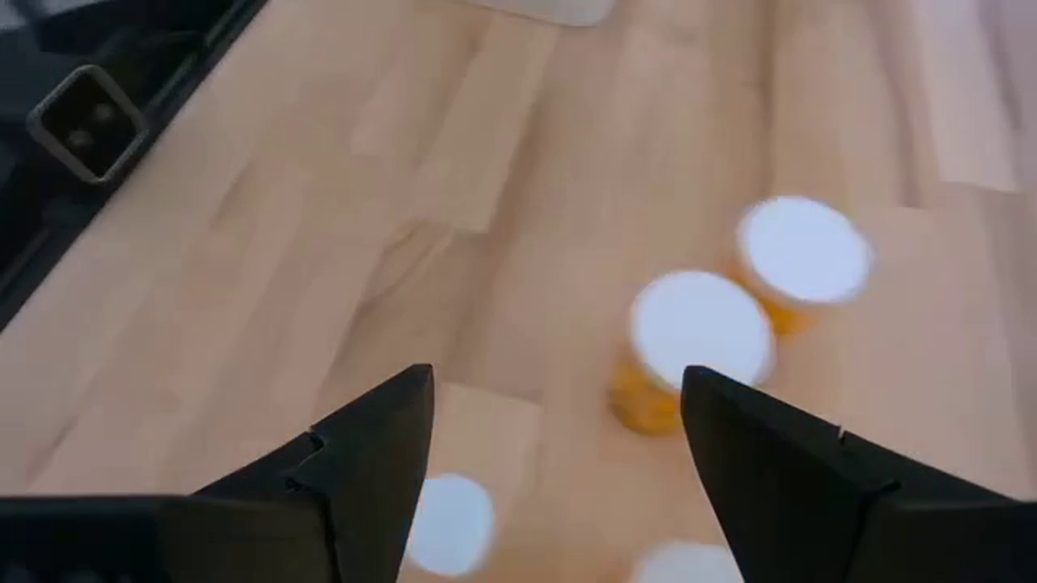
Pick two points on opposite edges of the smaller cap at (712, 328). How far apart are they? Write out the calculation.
Physical size ≈ 4.7 cm
Opposite edges: (632, 335), (770, 324)
Size in the image = √((770 - 632)² + (335 - 324)²) = 138 px
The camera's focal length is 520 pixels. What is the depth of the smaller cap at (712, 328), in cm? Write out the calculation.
Depth = focal length × physical size / size in the image = 520 × 4.7 / 138 = 17.7 cm
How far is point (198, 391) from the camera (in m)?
0.223
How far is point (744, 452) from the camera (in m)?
0.082
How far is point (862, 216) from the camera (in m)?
0.275
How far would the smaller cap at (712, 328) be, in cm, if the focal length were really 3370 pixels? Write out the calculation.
Depth = focal length × physical size / size in the image = 3370 × 4.7 / 138 = 114.8 cm
